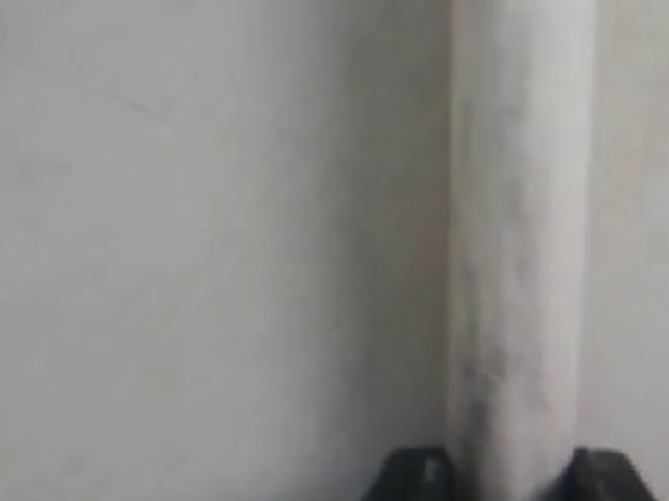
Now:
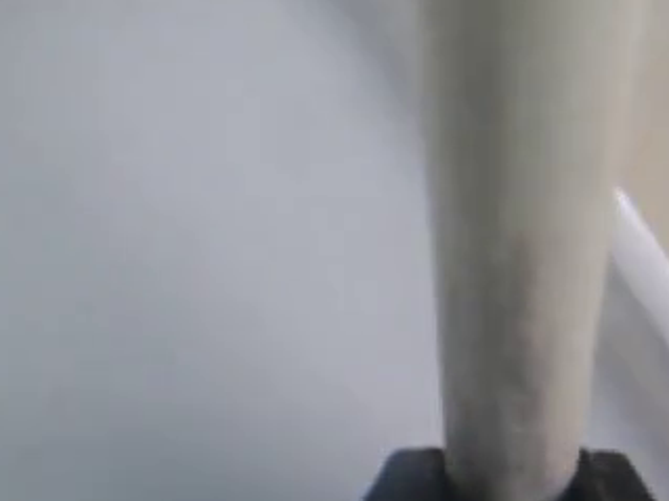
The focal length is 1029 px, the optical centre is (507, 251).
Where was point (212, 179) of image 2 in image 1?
out of view
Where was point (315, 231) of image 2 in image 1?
out of view
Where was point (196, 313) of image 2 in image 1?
out of view
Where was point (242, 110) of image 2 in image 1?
out of view
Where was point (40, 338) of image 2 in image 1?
out of view
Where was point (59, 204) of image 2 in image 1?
out of view
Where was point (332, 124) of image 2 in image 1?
out of view
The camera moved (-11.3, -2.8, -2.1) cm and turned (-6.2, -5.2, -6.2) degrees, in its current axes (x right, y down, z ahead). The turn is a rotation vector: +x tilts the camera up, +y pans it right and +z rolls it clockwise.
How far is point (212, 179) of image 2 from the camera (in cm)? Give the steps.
Match in image 1: out of view, so can't triangulate
Depth ~ 14.6 cm
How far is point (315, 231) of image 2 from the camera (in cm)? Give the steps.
Match in image 1: out of view, so can't triangulate
Depth ~ 14.8 cm
